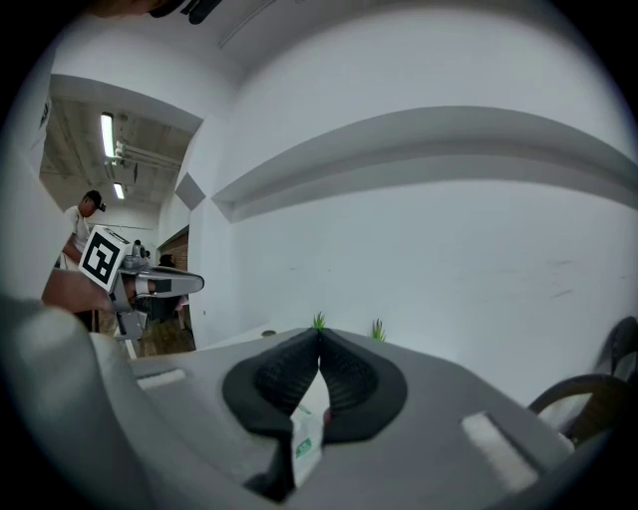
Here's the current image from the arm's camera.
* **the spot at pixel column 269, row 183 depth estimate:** 74 centimetres
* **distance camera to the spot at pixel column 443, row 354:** 36 centimetres
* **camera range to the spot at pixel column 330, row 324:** 56 centimetres
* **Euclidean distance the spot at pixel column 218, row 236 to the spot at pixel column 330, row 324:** 88 centimetres
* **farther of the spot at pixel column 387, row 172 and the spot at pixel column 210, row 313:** the spot at pixel column 210, row 313
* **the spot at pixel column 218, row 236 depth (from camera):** 89 centimetres
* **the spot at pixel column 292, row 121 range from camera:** 49 centimetres
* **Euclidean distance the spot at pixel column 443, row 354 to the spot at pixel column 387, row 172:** 65 centimetres
